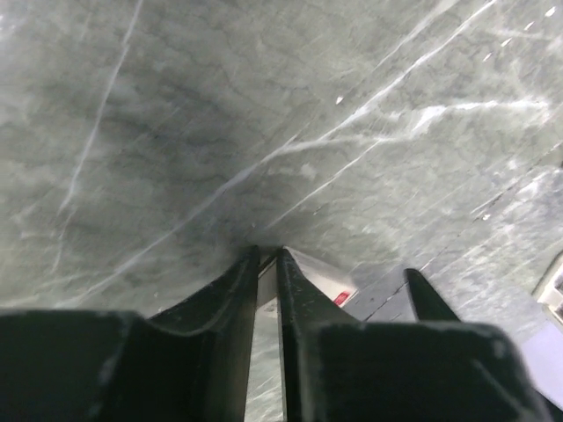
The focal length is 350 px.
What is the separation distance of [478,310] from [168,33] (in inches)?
15.71

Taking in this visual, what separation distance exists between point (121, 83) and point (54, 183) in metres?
0.035

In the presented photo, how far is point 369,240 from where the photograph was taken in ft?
0.604

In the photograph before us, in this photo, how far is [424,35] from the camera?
4.58 inches

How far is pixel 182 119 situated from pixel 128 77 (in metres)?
0.018

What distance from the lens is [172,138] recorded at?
10.3 centimetres

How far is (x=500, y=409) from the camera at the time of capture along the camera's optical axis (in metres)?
0.029

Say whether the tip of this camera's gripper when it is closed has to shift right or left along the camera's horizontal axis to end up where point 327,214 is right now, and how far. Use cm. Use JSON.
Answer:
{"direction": "right", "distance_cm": 2.7}

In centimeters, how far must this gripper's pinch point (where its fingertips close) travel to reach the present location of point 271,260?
1.2

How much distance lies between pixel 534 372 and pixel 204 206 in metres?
0.817

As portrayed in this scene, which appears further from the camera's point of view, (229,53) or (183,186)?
(183,186)

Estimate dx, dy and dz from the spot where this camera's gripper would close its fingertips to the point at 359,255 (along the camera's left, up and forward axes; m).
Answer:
(-0.050, -0.006, 0.041)

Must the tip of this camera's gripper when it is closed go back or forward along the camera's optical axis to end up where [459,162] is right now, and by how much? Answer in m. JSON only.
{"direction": "forward", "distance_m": 0.024}

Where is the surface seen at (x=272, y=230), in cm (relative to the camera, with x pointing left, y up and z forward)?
(0.3, -0.7, 14.8)

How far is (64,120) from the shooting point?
0.286 ft

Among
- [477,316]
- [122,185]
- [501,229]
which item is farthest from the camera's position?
[477,316]

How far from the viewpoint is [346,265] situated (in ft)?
0.625

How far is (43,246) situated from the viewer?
108mm

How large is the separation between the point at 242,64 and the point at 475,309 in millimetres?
365

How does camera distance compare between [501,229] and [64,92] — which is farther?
[501,229]

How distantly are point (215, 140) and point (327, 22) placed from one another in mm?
48

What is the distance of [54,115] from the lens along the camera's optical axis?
86mm

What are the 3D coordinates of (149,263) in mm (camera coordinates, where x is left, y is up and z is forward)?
(50, -19, 130)

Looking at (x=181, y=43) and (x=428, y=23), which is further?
(x=428, y=23)

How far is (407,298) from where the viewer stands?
0.259 metres

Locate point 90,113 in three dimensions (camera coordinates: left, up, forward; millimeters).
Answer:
(50, 26, 89)

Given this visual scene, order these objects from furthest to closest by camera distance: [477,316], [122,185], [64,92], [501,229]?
[477,316]
[501,229]
[122,185]
[64,92]
